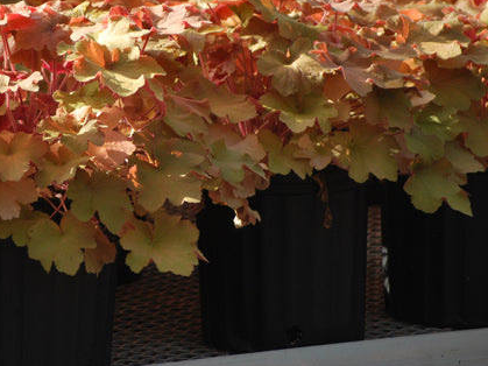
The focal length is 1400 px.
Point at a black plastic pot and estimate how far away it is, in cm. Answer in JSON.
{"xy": [287, 267], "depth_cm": 140.3}
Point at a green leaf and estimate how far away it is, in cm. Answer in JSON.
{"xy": [114, 67], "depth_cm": 125.6}
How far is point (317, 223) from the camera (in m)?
1.405
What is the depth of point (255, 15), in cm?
136.0
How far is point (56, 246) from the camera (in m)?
1.248
